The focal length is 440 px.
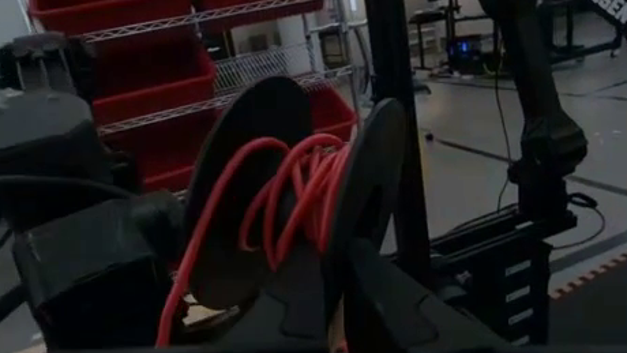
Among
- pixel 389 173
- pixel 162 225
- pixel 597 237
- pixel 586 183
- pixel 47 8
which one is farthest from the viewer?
pixel 586 183

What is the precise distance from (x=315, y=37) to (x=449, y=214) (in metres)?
1.289

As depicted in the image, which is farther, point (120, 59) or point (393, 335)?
point (120, 59)

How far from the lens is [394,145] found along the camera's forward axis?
121 mm

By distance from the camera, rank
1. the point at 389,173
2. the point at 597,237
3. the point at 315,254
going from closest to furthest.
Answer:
the point at 315,254
the point at 389,173
the point at 597,237

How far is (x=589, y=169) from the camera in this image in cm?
280.5

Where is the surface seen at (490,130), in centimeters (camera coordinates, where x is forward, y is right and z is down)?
(404.2, 159.5, -41.8)

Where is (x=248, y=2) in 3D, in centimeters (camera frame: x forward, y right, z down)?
(174.5, -25.7, -68.8)

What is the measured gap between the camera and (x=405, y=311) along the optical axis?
70 millimetres

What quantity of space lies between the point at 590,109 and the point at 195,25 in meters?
3.736

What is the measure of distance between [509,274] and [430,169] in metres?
2.839

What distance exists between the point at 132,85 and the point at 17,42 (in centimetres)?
138.7

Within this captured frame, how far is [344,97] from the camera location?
214.9cm

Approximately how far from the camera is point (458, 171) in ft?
10.828

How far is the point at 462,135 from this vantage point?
4066mm

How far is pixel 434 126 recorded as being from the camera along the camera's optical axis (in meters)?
4.541

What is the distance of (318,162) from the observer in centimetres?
10.8

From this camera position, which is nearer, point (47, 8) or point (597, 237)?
point (47, 8)

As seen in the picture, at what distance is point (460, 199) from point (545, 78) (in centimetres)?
228.9

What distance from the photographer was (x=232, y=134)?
0.114 meters

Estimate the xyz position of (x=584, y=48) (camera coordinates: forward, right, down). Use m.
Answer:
(5.395, 3.258, -1.543)

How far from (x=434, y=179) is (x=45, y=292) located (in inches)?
125.94

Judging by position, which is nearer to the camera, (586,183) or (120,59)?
(120,59)
